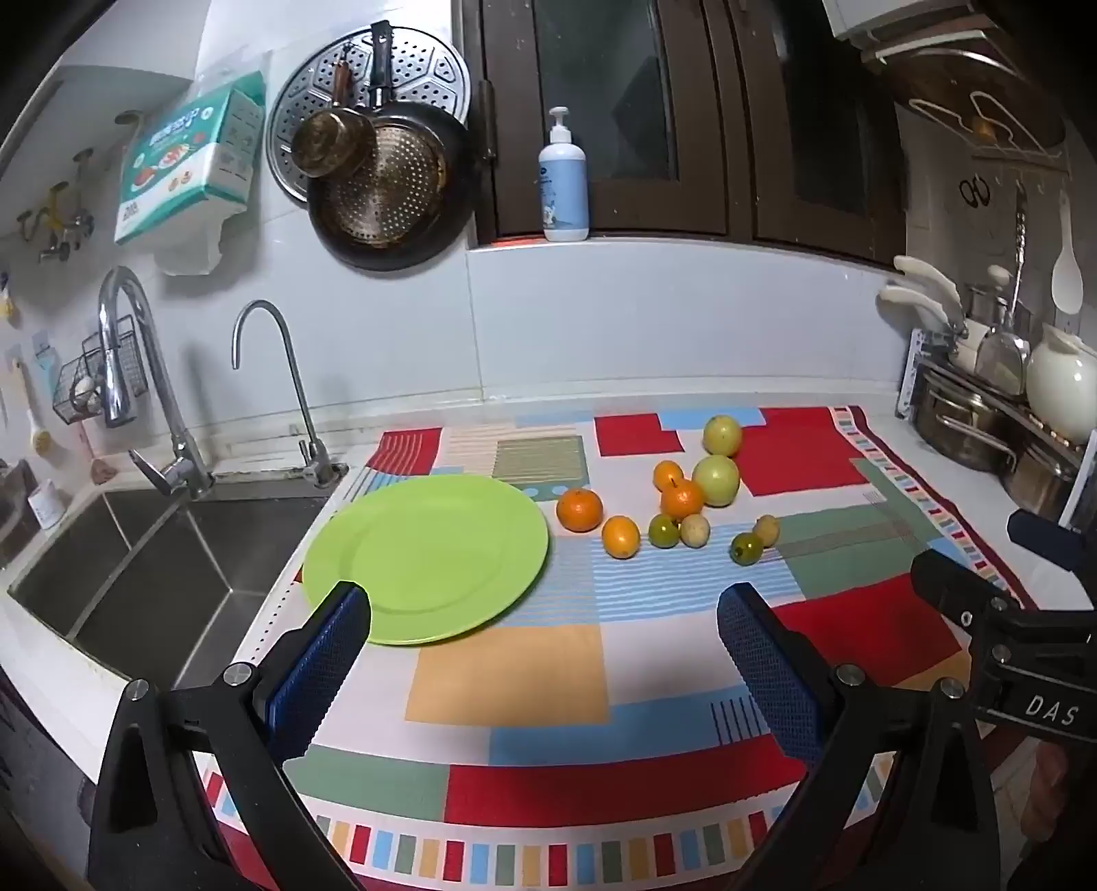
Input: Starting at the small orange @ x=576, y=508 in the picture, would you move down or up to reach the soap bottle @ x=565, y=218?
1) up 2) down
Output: 1) up
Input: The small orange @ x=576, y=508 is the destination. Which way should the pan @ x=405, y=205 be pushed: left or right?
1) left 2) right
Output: 2) right
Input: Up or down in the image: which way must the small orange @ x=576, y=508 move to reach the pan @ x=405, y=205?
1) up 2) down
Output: 1) up
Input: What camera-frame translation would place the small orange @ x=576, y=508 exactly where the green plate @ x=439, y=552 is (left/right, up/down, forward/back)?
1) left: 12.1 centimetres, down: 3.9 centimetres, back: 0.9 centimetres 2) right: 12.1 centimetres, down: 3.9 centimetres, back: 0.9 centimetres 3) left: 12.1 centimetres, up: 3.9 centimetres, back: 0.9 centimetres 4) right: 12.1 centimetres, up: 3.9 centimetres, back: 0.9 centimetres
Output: 1) left: 12.1 centimetres, down: 3.9 centimetres, back: 0.9 centimetres
